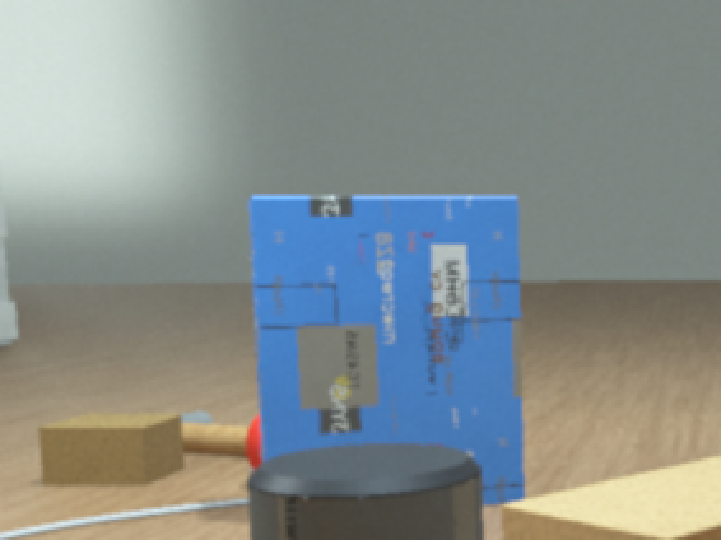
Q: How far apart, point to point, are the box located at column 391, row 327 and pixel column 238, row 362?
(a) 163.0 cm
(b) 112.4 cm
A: (b) 112.4 cm
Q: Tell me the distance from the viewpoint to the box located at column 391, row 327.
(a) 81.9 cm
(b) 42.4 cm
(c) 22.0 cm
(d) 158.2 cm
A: (a) 81.9 cm
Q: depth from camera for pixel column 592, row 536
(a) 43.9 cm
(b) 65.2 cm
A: (b) 65.2 cm
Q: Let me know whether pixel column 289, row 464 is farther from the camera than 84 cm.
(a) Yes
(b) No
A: (b) No
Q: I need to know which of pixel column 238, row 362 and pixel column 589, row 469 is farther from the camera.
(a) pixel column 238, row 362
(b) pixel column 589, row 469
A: (a) pixel column 238, row 362
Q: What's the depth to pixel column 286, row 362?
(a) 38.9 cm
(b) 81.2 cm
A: (b) 81.2 cm
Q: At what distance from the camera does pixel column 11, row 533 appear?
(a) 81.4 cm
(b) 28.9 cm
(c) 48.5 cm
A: (a) 81.4 cm
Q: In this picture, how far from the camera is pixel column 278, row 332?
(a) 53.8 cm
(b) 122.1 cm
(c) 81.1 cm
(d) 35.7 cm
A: (c) 81.1 cm
